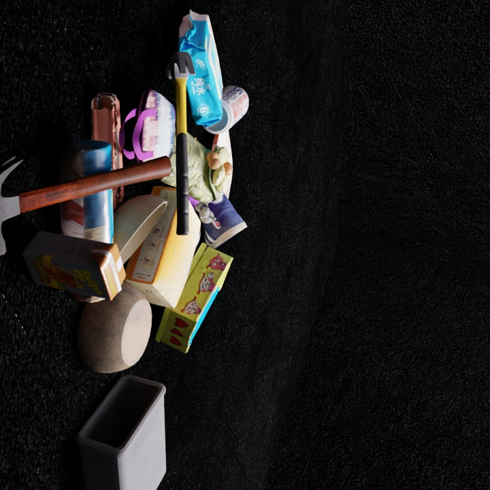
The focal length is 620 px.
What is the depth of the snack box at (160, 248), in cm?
120.5
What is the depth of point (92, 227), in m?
0.869
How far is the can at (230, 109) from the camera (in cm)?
138.3
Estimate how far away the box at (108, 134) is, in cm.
96.1
